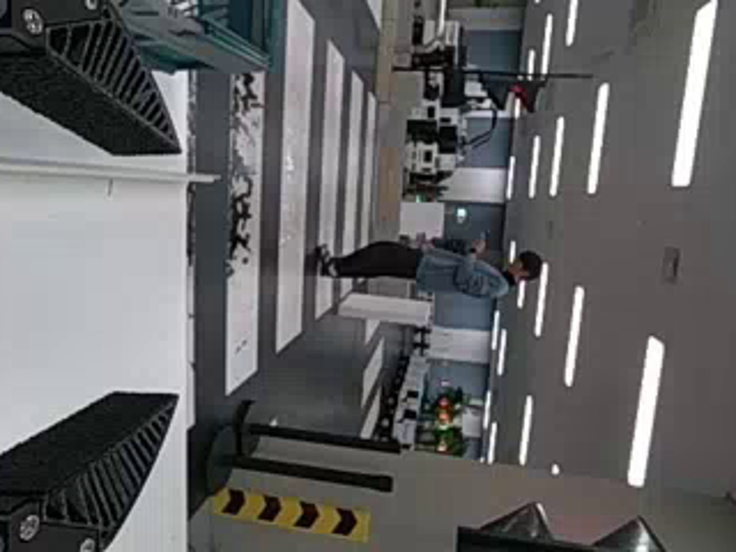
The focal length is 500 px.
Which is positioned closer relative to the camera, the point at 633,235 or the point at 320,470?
the point at 320,470

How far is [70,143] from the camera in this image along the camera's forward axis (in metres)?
0.418

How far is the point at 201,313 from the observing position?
2202 millimetres

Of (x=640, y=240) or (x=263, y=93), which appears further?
(x=640, y=240)

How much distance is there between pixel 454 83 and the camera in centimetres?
935.2

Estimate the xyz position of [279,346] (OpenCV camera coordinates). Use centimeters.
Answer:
(-59.1, 46.7, 331.1)

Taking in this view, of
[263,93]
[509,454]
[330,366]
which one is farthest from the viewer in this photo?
[509,454]

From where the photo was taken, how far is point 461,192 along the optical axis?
13.675 meters

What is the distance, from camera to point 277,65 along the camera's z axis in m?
2.844

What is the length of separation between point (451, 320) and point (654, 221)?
1036.9 cm

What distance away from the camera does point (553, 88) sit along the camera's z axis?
894.1cm

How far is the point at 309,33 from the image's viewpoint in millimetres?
3354

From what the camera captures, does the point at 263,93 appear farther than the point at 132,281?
Yes

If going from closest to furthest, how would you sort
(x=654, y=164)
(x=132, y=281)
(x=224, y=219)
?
(x=132, y=281), (x=224, y=219), (x=654, y=164)

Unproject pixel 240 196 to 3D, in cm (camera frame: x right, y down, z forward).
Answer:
(-64.8, -40.3, 250.9)

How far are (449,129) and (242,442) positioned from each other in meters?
7.899

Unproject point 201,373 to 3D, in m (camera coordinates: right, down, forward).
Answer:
(-0.761, 0.446, 2.251)

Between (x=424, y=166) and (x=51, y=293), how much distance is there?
8970mm

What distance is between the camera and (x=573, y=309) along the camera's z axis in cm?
642.7

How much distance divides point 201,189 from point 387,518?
1795mm

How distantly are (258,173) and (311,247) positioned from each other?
3.944 feet

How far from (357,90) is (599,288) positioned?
3320 mm

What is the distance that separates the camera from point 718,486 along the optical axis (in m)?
2.888
